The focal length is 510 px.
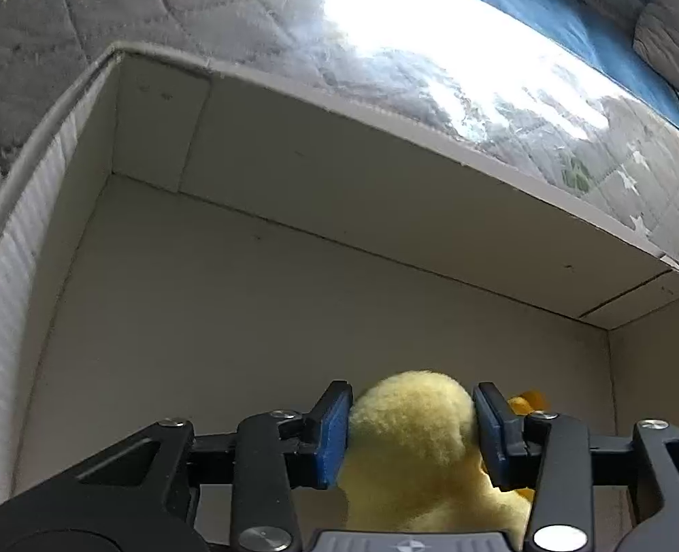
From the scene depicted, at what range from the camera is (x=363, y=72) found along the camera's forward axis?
0.28m

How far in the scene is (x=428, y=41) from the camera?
31.6 cm

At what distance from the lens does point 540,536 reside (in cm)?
5.9

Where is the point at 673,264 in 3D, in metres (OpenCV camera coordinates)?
(0.159, -0.005, 0.204)

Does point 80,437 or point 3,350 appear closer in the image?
point 3,350

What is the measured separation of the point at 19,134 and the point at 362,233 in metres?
0.16

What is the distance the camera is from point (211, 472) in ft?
0.30

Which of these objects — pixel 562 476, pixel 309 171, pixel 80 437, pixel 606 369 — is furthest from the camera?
pixel 606 369

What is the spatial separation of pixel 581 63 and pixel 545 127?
0.487 feet

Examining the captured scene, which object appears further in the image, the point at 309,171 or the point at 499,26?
the point at 499,26

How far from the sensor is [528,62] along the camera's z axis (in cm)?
36.0

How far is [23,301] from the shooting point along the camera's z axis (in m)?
0.12

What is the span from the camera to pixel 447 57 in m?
0.32

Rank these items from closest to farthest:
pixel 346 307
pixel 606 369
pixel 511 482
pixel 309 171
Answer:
pixel 511 482, pixel 309 171, pixel 346 307, pixel 606 369

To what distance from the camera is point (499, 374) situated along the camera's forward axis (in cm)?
22.0

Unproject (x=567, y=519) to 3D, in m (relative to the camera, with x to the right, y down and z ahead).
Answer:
(0.031, 0.035, 0.061)

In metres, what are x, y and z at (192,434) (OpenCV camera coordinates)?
(-0.029, 0.030, 0.093)

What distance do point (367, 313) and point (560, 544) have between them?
15.3 centimetres

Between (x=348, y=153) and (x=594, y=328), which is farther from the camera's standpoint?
(x=594, y=328)

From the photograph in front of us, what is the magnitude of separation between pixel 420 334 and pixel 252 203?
0.09 metres

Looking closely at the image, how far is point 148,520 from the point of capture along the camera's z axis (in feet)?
0.21

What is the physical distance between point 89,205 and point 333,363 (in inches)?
4.35

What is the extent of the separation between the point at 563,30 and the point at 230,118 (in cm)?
137.5
